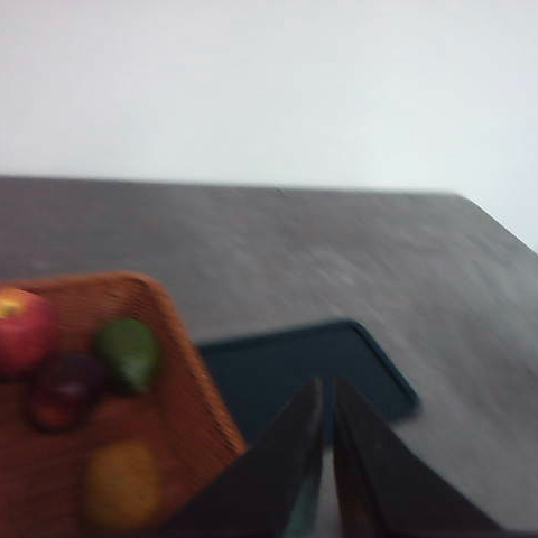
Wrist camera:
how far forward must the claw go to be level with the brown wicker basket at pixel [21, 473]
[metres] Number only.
0.206

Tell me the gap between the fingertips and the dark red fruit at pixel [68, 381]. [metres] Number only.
0.353

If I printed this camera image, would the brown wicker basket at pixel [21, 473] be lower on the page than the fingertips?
yes

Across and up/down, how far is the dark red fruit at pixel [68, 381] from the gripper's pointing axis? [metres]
0.206 left / 0.154 down

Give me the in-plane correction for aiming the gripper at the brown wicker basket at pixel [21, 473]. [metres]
0.235 left / 0.212 down

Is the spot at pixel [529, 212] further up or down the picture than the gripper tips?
up

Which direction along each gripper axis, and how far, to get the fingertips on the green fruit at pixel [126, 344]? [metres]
0.182 left / 0.152 down / 0.299 forward

